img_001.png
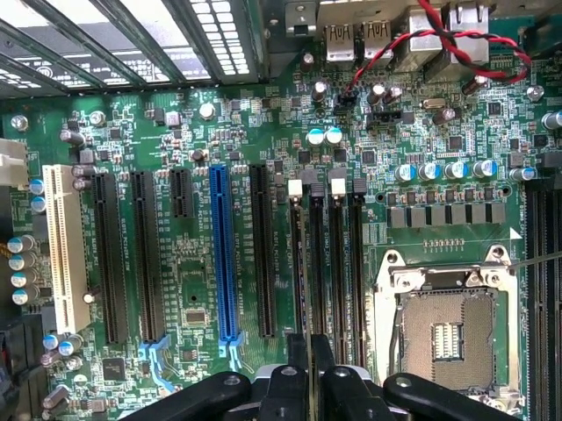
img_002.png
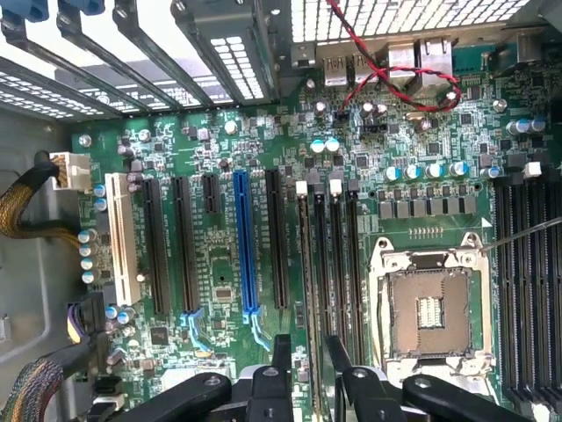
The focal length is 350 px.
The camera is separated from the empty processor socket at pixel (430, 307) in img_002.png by 8.8 in.
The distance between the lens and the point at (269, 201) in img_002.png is 8.7 in.
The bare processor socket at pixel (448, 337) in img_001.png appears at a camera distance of 7.3 in.
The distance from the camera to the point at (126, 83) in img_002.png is 6.9 in.
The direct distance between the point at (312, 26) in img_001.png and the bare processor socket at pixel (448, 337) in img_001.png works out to 6.8 in.
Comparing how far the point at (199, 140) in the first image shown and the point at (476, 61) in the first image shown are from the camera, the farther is the point at (199, 140) in the first image shown.
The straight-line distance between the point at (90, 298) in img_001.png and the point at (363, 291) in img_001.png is 5.6 in.
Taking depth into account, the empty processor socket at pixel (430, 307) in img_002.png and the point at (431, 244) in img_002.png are 1.7 in apart.
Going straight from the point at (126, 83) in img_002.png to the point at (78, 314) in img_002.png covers 5.5 in.
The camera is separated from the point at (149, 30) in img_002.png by 4.9 in.
